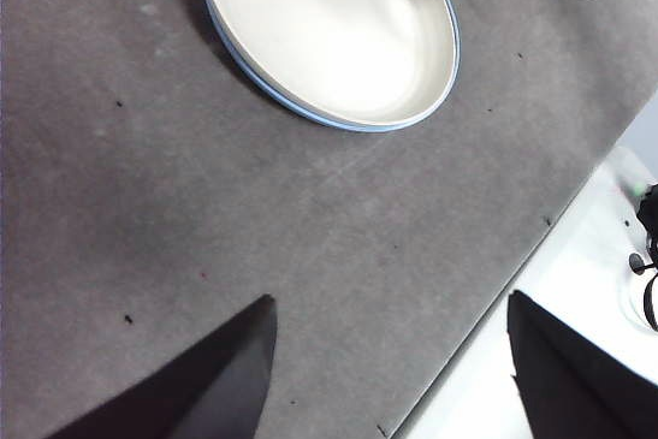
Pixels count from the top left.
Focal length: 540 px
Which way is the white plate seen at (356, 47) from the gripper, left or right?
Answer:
The answer is left.
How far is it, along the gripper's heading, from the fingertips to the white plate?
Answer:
Around 12.5 inches forward.
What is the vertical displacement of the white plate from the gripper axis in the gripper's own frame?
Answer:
0.7 inches up in the tool frame.
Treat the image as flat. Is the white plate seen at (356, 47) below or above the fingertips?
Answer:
The white plate seen at (356, 47) appears above the fingertips in the image.
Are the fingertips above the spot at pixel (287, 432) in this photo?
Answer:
Yes.
